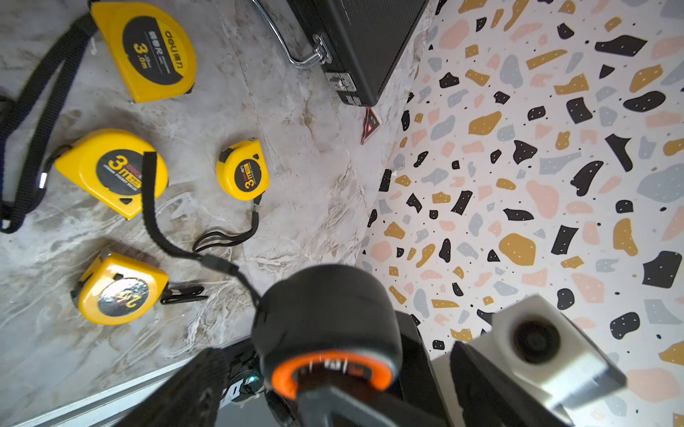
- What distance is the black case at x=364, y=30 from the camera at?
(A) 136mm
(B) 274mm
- B
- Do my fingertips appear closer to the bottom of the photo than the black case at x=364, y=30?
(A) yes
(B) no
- A
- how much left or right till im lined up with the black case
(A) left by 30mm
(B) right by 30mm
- B
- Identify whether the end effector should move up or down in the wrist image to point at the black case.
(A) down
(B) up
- B
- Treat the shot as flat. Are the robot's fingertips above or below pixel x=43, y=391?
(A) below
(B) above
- B
